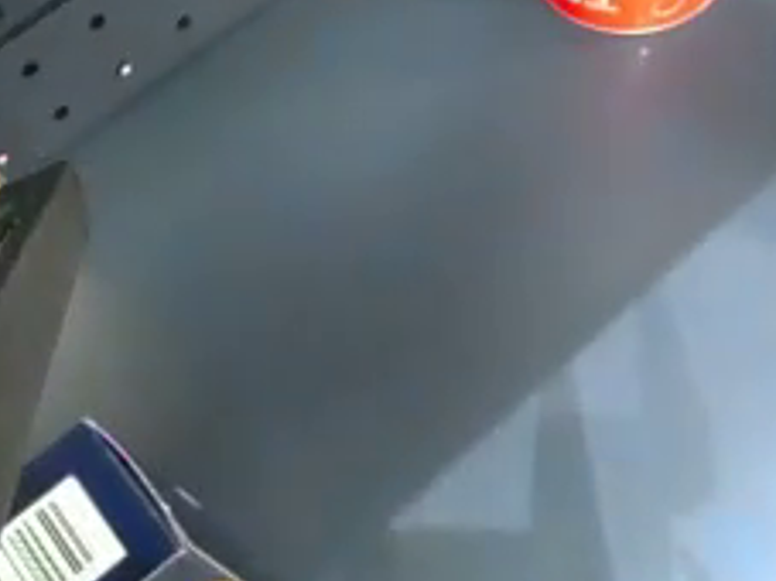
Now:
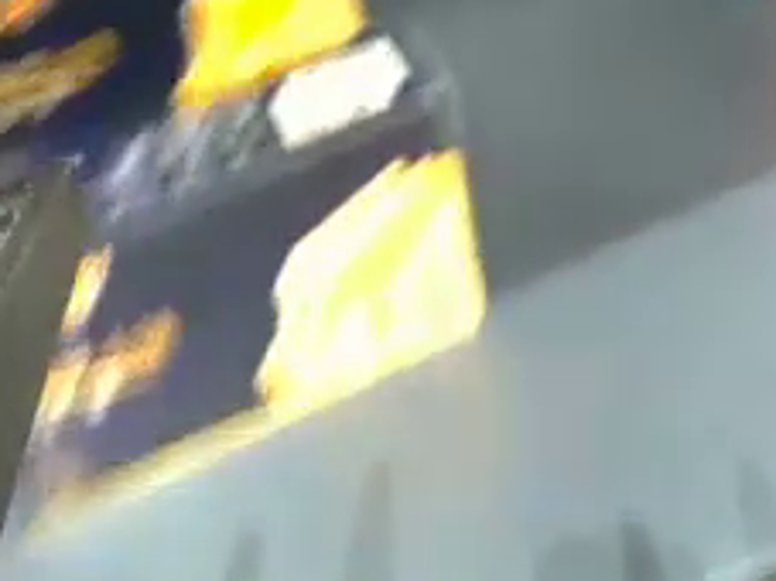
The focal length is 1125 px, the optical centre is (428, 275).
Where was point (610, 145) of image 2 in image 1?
[403, 325]
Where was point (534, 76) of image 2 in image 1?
[287, 232]
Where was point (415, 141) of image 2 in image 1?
out of view
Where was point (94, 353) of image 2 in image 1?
out of view
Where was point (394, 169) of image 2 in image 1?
out of view
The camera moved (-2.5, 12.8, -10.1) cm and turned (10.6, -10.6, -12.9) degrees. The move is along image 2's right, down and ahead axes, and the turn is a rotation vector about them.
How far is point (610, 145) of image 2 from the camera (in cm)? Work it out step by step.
In image 1: (403, 325)
Lens distortion: small
Without the rotation = (403, 325) rotated by (-10.6, 10.6, 12.9) degrees = (578, 555)
Disparity in y = 555 − 145 = 410 px
Pixels from centre = 555 − 275 = 280 px
Depth = (focal length × move down − pixels from centre × move ahead) ÷ disparity = (1125 × 12.8 − 280 × (-10.1)) ÷ 410 = (14400 − (-2828)) ÷ 410 = 17228 ÷ 410 = 42.0 cm
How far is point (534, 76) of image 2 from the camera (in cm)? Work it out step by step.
In image 1: (287, 232)
Lens distortion: small
Without the rotation = (287, 232) rotated by (-10.6, 10.6, 12.9) degrees = (484, 433)
Disparity in y = 433 − 76 = 357 px
Pixels from centre = 433 − 275 = 158 px
Depth = (focal length × move down − pixels from centre × move ahead) ÷ disparity = (1125 × 12.8 − 158 × (-10.1)) ÷ 357 = (14400 − (-1595.8)) ÷ 357 = 15995.8 ÷ 357 = 44.8 cm
